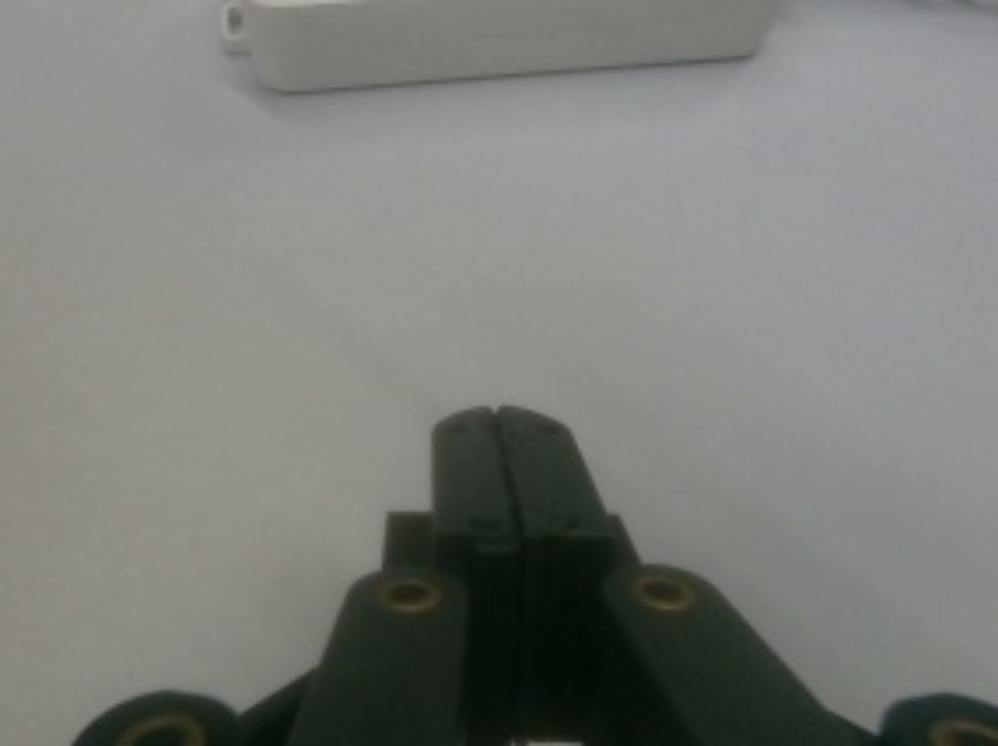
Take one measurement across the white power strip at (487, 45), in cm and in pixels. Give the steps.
Actual size ~ 17.0 cm
Edge pixels: (225, 45), (758, 45)
Apparent size = 758 - 225 = 533 px
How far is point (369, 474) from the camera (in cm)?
16.4
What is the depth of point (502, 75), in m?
0.236
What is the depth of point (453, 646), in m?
0.065
